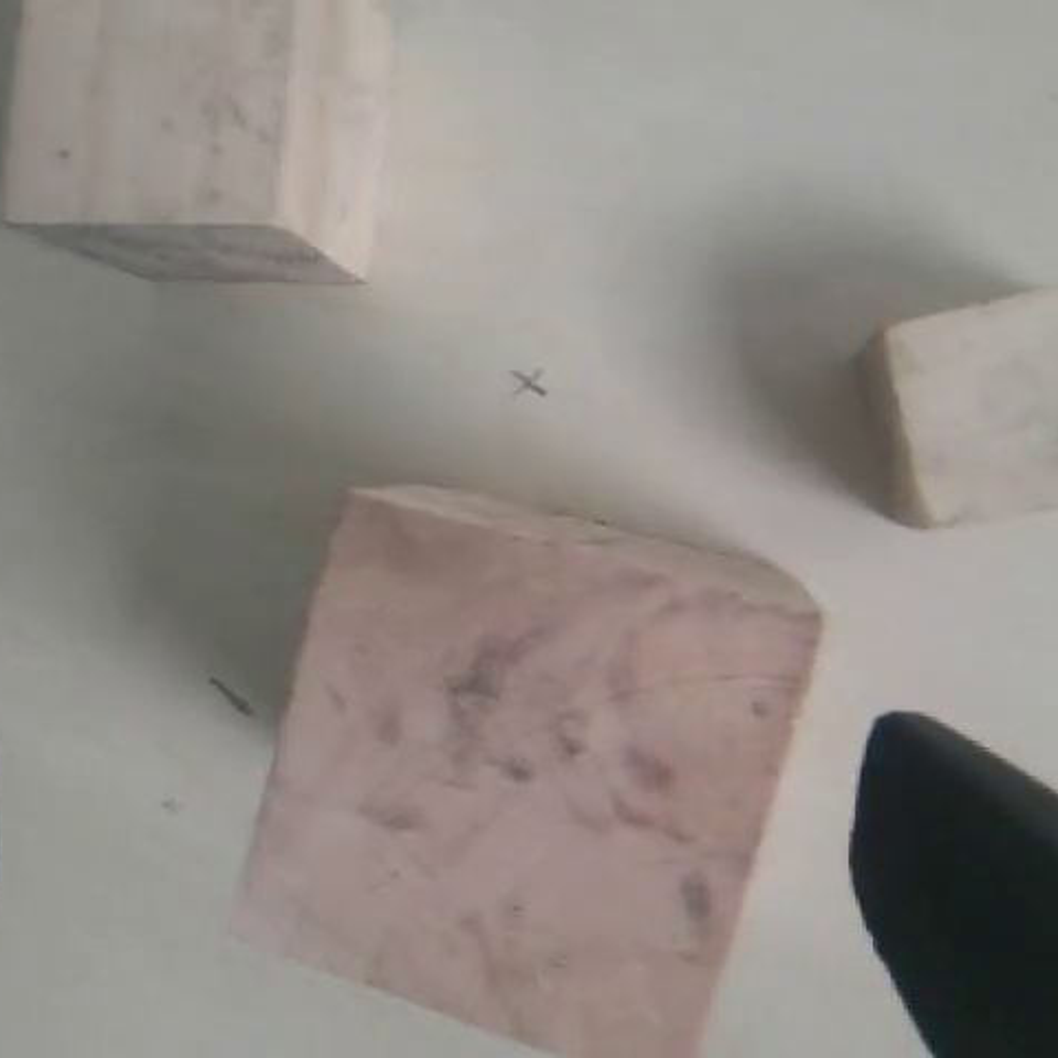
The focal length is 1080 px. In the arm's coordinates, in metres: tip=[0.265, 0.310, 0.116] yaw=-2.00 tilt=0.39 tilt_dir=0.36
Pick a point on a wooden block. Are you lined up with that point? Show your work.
Wooden block: at (541, 717)
Spot straight below the gripper: (500, 674)
Offset right in the image ≈ 0.006 m
Offset up in the image ≈ -0.006 m
Image right, in the arm's axes = (cos(yaw), sin(yaw)) = (cos(-2.00), sin(-2.00)) = (-0.416, -0.909)
Image up, in the arm's axes = (-sin(yaw), cos(yaw)) = (0.909, -0.416)
Move = offset right × image right + offset up × image up = 0.006 × (-0.416, -0.909) + (-0.006) × (0.909, -0.416) = (-0.008, -0.003) m
New position = tip + move = (0.265, 0.310) + (-0.008, -0.003) = (0.257, 0.307) m
Length of the move = √((-0.008)² + (-0.003)²) = 0.009 m
Lined up (within 0.02 m)? 0.009 < 0.02, so yes
